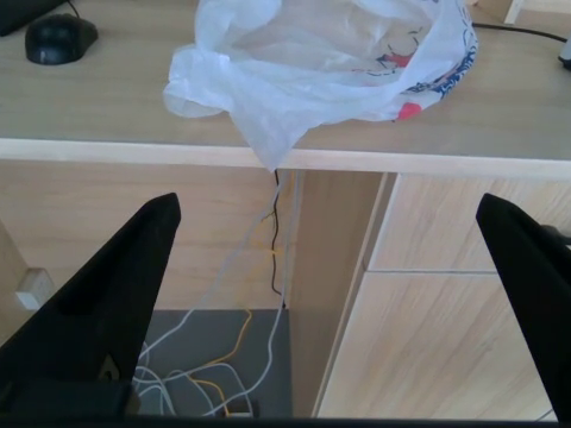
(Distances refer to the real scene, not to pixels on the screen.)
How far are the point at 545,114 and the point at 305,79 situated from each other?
0.258 m

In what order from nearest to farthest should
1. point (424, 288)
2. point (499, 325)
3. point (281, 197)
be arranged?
1. point (424, 288)
2. point (499, 325)
3. point (281, 197)

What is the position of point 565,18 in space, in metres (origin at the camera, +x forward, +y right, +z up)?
(0.606, 0.452, 0.316)

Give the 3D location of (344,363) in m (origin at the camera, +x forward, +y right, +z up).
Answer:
(0.510, 0.078, -0.197)

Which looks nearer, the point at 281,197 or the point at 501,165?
the point at 501,165

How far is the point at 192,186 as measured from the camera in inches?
34.27

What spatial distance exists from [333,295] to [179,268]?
65.2 centimetres

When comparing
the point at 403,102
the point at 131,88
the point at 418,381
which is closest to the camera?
the point at 403,102

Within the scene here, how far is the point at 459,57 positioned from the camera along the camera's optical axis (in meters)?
0.326

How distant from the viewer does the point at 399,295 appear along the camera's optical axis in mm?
407

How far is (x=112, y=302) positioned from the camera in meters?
0.085

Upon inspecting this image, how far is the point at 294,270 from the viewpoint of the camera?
0.952 meters

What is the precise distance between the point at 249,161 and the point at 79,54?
225mm

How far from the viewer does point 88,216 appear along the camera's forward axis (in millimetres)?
923

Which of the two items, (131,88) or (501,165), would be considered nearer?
(501,165)

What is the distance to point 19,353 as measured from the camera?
0.071m

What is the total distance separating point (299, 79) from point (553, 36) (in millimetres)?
508

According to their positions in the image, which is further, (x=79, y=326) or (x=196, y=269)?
(x=196, y=269)

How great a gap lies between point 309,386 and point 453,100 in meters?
0.545

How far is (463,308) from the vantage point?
16.61 inches

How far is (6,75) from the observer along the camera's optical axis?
1.131ft

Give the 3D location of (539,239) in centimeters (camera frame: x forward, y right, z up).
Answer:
(10.4, 7.0, -0.7)

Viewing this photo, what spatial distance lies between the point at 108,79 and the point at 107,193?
1.912 ft
